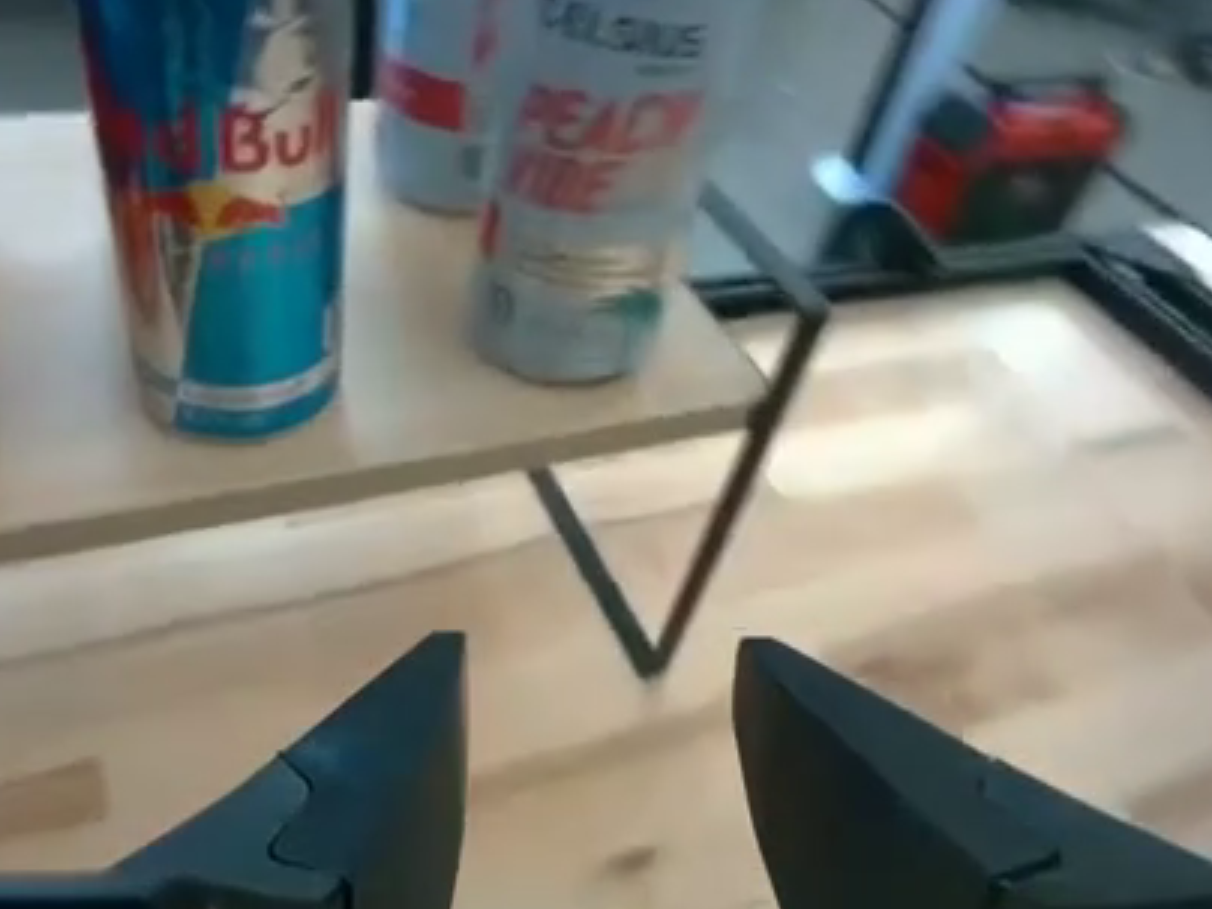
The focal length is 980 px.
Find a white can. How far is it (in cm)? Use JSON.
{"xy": [631, 28], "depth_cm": 19.8}
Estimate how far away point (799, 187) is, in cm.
275.5
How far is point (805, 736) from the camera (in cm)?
8.5
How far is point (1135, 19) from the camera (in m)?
3.876
